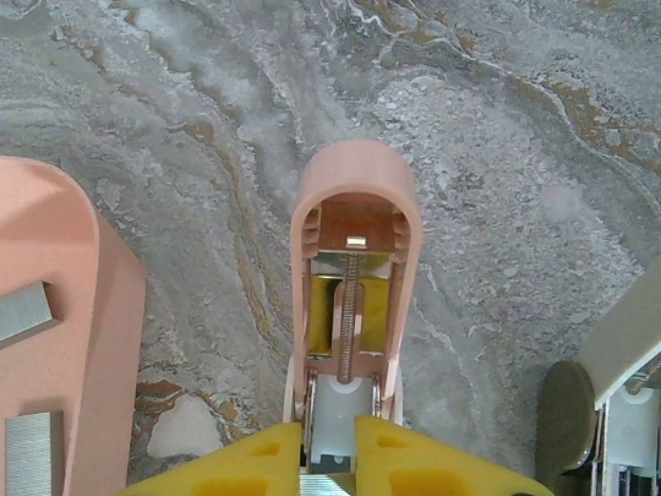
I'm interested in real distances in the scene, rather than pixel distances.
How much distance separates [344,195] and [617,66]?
127 mm

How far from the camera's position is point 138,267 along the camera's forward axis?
0.13m

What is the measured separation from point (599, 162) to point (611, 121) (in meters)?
0.01

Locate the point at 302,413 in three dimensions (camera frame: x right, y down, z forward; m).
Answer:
(-0.006, 0.038, 0.109)

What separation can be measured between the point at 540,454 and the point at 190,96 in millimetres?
148

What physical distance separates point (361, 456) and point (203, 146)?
110mm

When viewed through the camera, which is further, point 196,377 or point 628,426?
point 196,377

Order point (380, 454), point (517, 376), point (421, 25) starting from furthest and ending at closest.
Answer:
point (421, 25) > point (517, 376) > point (380, 454)

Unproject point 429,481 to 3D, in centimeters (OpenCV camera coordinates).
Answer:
(1.5, 3.5, 7.1)

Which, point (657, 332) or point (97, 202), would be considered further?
point (97, 202)

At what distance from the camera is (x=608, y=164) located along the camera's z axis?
5.85 inches

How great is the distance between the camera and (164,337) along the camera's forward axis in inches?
5.34

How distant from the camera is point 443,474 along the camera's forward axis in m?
0.07

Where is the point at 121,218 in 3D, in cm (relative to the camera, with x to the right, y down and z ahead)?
(-6.4, -0.9, 14.5)

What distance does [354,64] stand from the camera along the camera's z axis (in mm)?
158

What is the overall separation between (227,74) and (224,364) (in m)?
0.09

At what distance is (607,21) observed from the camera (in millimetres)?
162

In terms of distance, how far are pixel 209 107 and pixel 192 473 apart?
0.384ft

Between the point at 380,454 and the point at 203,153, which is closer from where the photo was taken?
the point at 380,454

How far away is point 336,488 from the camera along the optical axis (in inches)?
4.15

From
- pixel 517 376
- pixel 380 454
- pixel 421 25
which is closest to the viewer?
pixel 380 454

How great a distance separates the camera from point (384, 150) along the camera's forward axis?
0.08 metres

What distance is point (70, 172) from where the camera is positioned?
149mm
